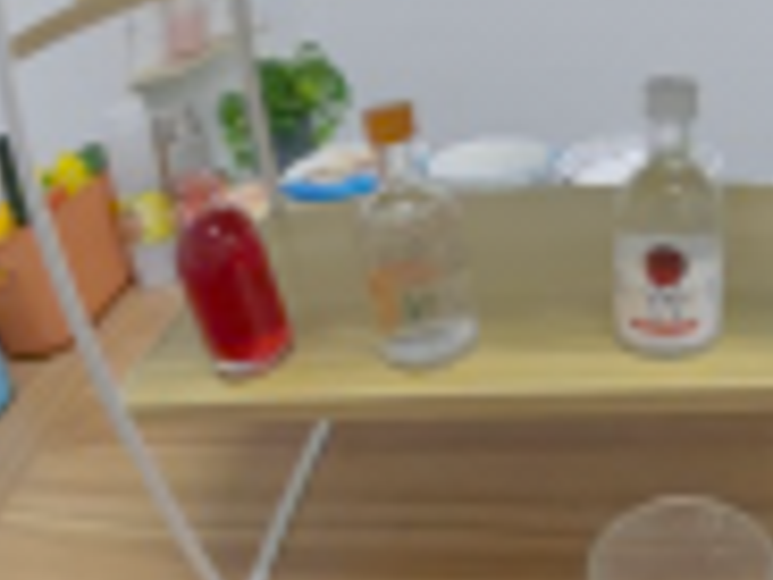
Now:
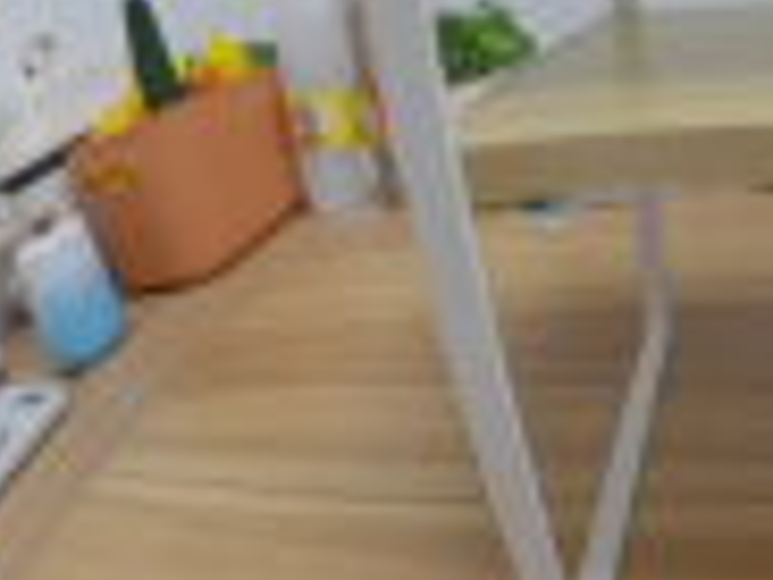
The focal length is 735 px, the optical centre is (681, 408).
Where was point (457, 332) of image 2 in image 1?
[143, 471]
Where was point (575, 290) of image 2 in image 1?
hidden
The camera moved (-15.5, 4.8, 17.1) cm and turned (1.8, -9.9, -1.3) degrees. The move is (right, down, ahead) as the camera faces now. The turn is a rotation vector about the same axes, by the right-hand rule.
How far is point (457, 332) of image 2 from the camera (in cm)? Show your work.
Match in image 1: (143, 471)
Lens distortion: too large to triangulate
Depth by eye ≈ 13.8 cm
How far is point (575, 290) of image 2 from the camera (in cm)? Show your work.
Match in image 1: hidden, so can't triangulate
Depth by eye ≈ 41.6 cm
